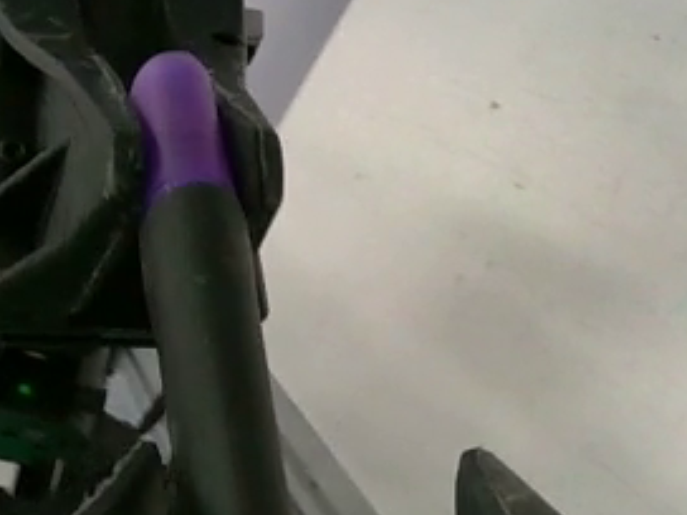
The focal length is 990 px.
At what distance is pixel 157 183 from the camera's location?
15.3 centimetres

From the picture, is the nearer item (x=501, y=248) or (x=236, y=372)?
(x=236, y=372)

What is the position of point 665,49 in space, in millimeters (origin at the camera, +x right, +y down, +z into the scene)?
(149, -95, 466)

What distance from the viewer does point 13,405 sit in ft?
1.101

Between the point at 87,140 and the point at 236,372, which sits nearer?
the point at 236,372

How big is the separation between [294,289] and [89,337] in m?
0.434

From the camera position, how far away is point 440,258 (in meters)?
0.536

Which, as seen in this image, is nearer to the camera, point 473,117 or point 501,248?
point 501,248

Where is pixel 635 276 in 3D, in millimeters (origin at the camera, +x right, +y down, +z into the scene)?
(123, 9, 419)

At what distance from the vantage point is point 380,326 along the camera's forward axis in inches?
21.85

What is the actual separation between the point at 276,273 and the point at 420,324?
18.1 centimetres

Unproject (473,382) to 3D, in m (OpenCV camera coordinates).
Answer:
(0.062, 0.060, 0.471)

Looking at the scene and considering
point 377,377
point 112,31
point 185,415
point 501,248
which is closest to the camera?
point 185,415

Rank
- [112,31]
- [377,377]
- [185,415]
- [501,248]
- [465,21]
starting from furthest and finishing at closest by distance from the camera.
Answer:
1. [465,21]
2. [377,377]
3. [501,248]
4. [112,31]
5. [185,415]

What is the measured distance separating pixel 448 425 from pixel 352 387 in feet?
0.297

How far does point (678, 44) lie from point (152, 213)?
36.9 centimetres

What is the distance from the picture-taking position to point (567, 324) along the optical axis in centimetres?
43.8

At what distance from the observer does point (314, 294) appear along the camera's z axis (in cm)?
62.9

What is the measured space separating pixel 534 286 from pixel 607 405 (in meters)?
0.084

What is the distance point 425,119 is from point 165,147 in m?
0.465

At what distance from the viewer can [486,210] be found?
52.3 centimetres

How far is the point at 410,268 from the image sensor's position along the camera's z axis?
55.7 centimetres

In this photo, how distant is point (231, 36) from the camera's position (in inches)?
9.43
